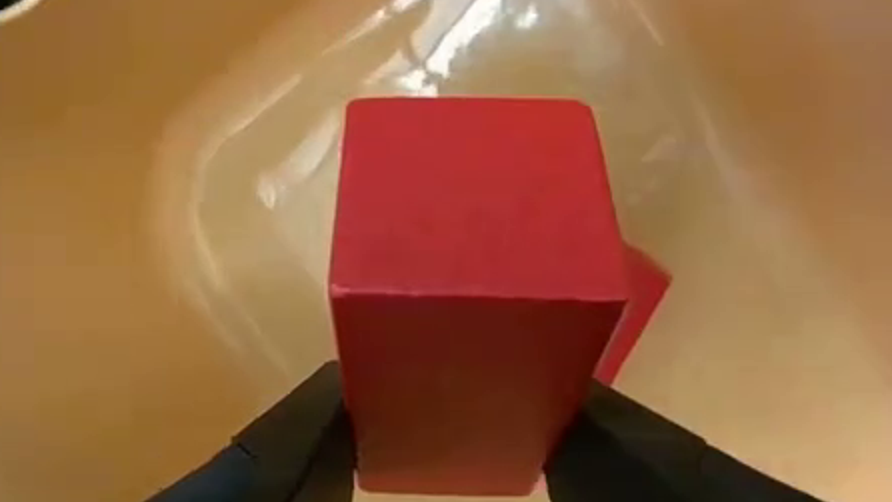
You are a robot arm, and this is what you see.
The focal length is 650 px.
I'm curious how wide the red block @ <467, 295> is. No need to be exact.
Edge to edge, the red block @ <467, 295> spans 30 mm.

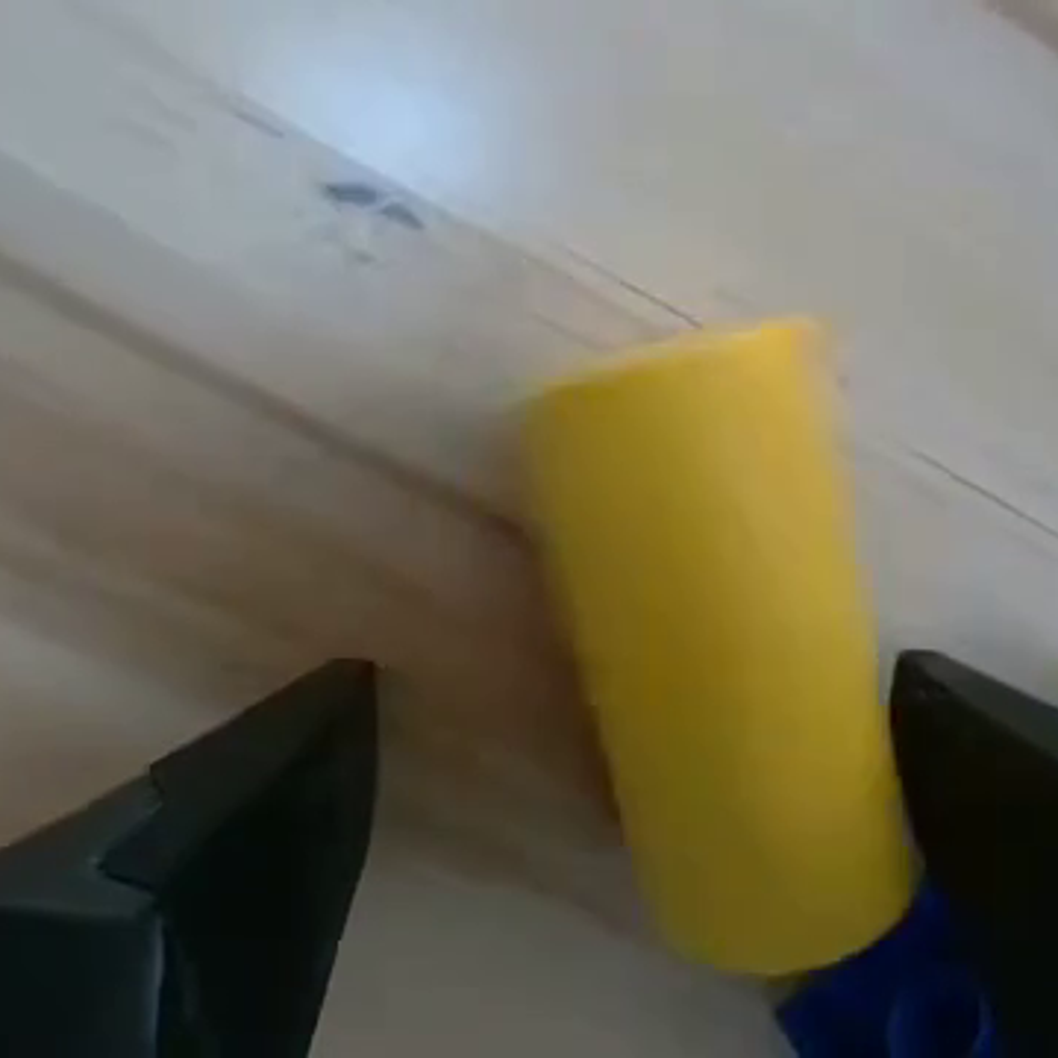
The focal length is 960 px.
I'm curious how wide the yellow block @ <727, 636> is. No need to be exact.
Edge to edge, the yellow block @ <727, 636> spans 30 mm.

